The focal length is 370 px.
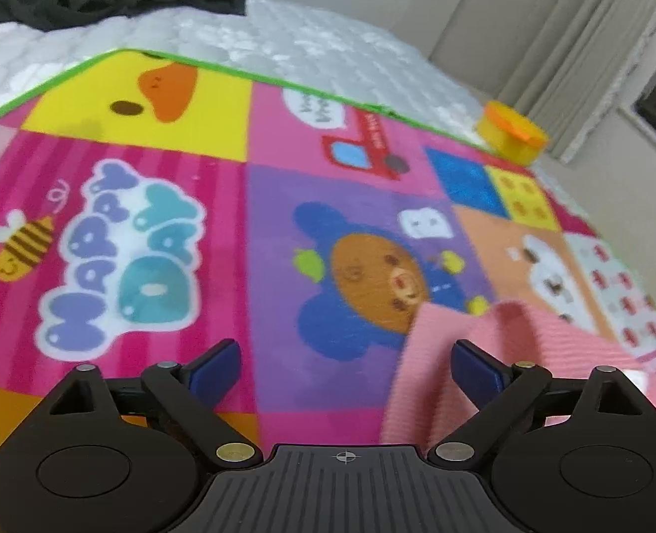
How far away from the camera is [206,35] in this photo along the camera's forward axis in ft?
1.525

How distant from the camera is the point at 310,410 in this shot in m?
0.172

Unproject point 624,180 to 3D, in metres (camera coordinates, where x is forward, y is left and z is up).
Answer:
(1.073, -1.145, 0.322)

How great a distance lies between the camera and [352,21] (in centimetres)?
87.3

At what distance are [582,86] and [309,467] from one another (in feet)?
5.231

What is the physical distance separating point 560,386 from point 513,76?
1.660 metres

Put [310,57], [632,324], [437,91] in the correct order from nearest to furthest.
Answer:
[632,324]
[310,57]
[437,91]

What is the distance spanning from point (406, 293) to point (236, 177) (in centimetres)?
14.8

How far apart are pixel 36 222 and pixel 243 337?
5.89 inches

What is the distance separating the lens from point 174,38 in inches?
16.78

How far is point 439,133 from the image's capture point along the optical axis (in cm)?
45.0

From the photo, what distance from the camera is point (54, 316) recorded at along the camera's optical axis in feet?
0.507

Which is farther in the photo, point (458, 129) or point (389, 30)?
point (389, 30)

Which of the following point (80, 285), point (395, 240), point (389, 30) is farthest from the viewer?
point (389, 30)

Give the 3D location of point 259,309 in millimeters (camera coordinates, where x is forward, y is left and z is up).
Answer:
(202, 38, -24)

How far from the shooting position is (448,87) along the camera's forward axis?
28.27 inches

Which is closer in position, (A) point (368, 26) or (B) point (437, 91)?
(B) point (437, 91)

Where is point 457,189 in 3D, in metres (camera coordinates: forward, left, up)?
(0.376, -0.139, 0.082)

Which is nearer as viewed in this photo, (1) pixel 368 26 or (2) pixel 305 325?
(2) pixel 305 325

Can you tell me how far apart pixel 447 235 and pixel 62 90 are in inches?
14.59

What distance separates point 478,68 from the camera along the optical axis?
1329mm

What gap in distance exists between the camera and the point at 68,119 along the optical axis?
228 millimetres

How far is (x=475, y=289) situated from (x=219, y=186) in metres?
0.210
